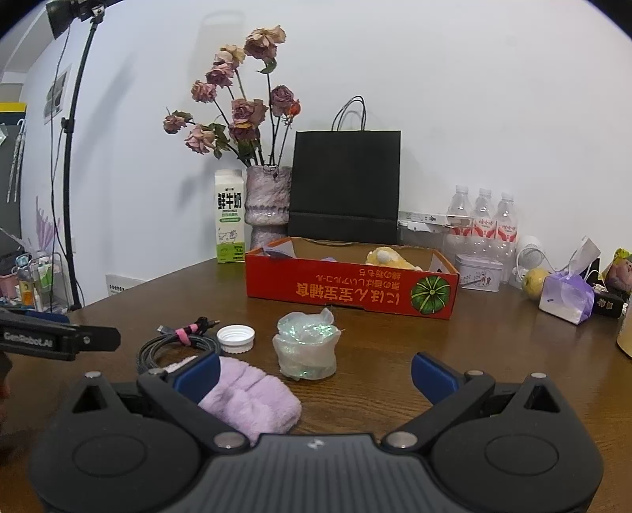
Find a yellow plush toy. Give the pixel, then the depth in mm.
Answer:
(385,259), 441 mm

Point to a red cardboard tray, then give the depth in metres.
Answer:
(351, 294), 0.437 metres

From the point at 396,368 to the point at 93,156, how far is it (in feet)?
5.043

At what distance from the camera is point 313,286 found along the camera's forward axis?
0.447 m

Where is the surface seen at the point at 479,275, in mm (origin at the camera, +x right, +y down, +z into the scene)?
(352, -20, 569)

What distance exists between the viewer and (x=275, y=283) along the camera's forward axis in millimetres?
460

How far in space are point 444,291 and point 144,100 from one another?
1.248 metres

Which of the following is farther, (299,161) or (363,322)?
(299,161)

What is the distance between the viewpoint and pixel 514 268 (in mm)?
623

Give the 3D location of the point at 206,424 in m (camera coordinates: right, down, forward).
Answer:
(-0.026, 0.033, 0.061)

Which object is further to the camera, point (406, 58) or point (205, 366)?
point (406, 58)

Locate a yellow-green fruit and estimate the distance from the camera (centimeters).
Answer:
(534, 280), 49.6 centimeters

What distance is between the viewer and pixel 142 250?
1.029 meters

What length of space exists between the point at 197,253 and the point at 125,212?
447mm

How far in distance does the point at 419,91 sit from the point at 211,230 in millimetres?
753

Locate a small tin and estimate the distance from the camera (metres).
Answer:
[478,272], 0.569 metres

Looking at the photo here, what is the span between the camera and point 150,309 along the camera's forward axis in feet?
1.338

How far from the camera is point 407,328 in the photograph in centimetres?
38.5

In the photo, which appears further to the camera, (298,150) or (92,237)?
(92,237)

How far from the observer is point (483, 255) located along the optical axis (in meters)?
0.634

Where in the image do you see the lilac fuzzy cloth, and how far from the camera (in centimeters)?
(252, 399), 18.3 centimeters

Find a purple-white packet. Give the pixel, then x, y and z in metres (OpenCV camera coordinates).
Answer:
(565, 296), at (0.467, 0.022, 0.407)

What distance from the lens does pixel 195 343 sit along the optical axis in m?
0.303
